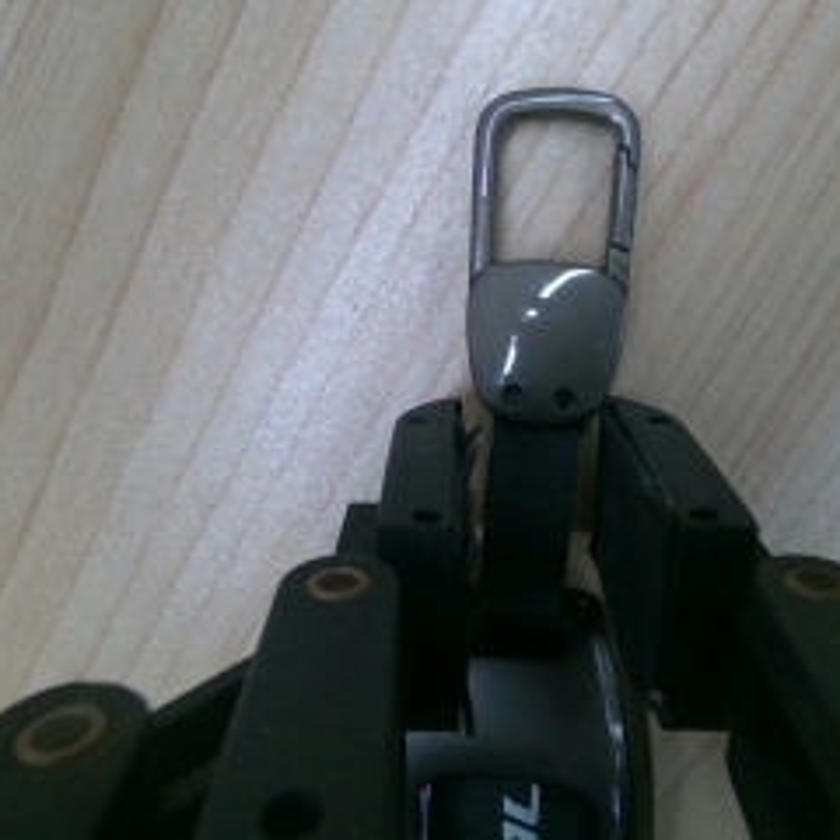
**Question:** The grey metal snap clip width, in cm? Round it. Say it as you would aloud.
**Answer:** two centimetres

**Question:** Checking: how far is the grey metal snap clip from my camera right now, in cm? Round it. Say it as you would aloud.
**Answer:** eight centimetres

